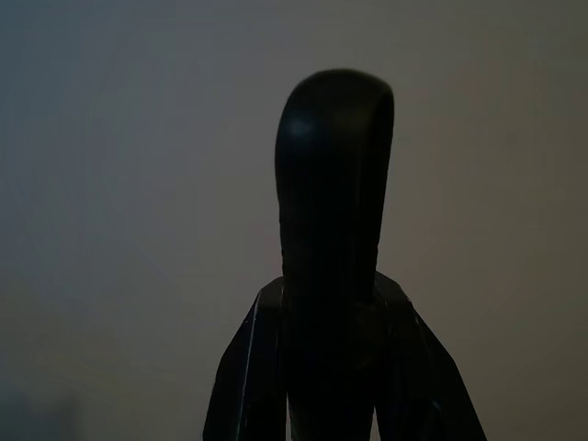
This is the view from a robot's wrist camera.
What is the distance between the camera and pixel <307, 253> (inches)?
approximately 2.6 inches

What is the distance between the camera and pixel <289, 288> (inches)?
approximately 2.8 inches

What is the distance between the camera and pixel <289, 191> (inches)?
approximately 2.5 inches

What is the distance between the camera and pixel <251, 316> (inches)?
approximately 3.1 inches

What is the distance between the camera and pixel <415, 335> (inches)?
approximately 2.9 inches

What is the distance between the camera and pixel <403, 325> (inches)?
approximately 3.0 inches

